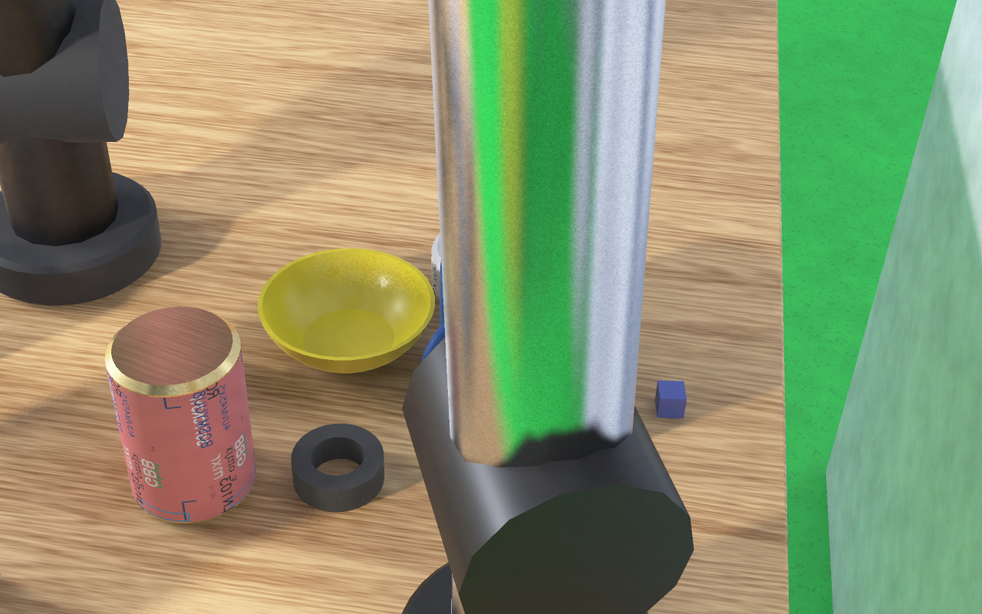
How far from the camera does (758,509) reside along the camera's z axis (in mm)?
797

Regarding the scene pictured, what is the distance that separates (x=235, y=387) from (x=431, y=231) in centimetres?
30.5

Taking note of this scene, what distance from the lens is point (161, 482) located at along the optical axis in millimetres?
748

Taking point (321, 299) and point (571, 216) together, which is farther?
point (321, 299)

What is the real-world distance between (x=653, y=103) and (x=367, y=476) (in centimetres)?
39.2

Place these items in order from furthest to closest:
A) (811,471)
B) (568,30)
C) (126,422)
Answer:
1. (811,471)
2. (126,422)
3. (568,30)

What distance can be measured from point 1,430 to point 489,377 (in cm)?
44.4

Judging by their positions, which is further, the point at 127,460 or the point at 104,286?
the point at 104,286

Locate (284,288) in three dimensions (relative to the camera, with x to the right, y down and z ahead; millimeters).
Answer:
(-142, -13, 904)

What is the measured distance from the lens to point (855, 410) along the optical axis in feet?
5.702

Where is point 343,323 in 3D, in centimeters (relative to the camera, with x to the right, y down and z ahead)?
(-10.2, 1.1, 91.1)

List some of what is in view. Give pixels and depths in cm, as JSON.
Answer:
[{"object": "bowl", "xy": [346, 308], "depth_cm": 92.3}, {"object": "block", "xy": [670, 399], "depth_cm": 84.4}]

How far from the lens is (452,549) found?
553 millimetres

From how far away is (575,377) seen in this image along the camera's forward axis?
506 mm

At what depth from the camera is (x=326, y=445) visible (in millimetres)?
807

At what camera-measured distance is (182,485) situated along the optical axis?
2.456ft

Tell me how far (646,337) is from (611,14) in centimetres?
52.3

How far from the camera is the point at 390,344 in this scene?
2.938ft
